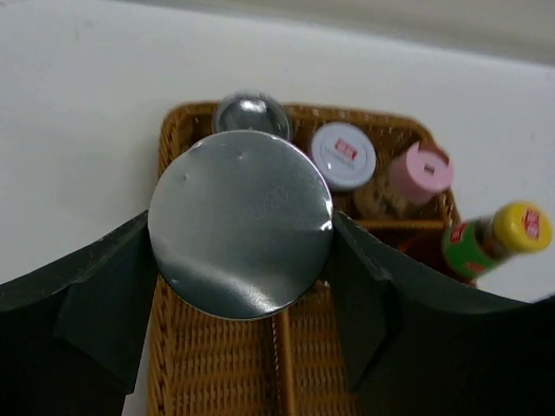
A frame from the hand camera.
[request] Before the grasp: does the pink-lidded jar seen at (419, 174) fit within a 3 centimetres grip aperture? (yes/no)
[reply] No
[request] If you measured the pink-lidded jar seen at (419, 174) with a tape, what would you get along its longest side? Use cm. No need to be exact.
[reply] 9 centimetres
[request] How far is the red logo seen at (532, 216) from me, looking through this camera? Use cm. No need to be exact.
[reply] 26 centimetres
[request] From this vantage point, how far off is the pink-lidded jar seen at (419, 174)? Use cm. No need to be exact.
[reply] 36 centimetres
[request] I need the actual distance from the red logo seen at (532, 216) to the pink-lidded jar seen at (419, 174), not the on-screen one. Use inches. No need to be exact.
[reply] 4 inches
